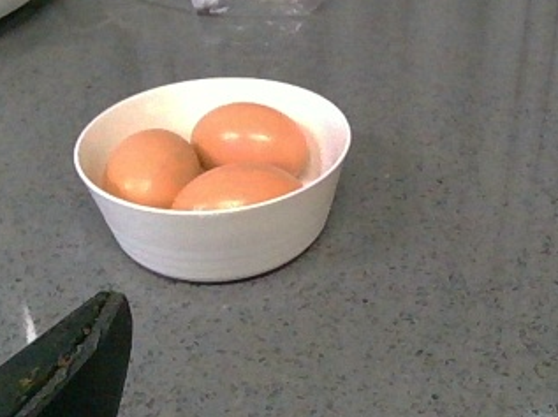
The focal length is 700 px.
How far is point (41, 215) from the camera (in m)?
0.336
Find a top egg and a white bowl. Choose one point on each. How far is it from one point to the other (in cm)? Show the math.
Top egg: at (236, 132), depth ≈ 33.0 cm
White bowl: at (229, 245), depth ≈ 27.4 cm
Difference across the image ≈ 4.6 cm
Depth difference = 33.0 - 27.4 = 5.6 cm
Total distance = √(difference across the image² + depth difference²) = √(4.6² + 5.6²) = 7.2 cm
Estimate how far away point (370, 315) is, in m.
0.279
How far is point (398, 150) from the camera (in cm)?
39.3
